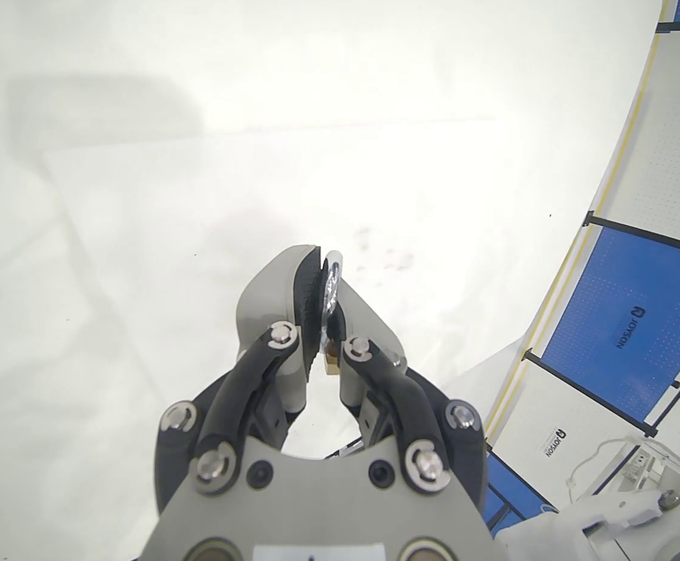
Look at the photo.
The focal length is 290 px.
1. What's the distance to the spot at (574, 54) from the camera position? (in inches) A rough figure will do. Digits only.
10
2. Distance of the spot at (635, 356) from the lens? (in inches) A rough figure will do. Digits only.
95
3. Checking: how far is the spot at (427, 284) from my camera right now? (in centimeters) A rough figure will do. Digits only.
30
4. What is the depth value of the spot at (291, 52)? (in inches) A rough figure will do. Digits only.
5
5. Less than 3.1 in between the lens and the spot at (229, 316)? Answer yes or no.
No
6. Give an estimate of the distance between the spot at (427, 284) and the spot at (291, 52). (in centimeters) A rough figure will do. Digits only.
23
